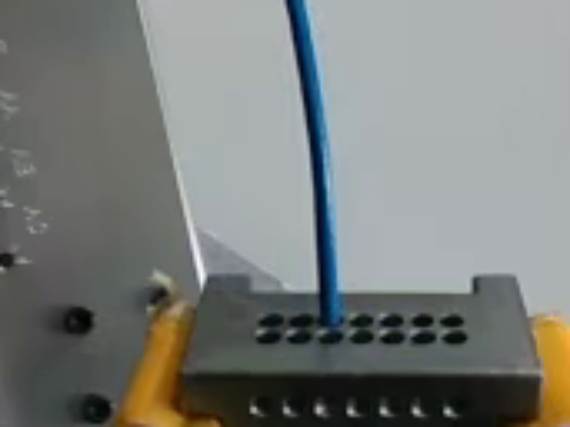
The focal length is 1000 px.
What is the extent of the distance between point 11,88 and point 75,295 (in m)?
0.073

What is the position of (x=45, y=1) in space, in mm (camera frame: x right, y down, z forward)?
(-82, -73, 351)

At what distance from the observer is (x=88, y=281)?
0.349 m

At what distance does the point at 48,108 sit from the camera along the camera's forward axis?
0.349 m

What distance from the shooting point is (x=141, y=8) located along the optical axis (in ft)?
1.179

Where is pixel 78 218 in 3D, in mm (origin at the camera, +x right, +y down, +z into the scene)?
(-71, 2, 350)

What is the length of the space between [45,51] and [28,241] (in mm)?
65

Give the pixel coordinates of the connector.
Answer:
(358, 355)

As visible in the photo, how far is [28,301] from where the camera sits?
1.132ft

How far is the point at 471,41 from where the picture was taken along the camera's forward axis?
757 millimetres

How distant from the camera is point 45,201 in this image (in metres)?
0.348

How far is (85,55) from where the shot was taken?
35.3 centimetres

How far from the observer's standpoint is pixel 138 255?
1.160 feet
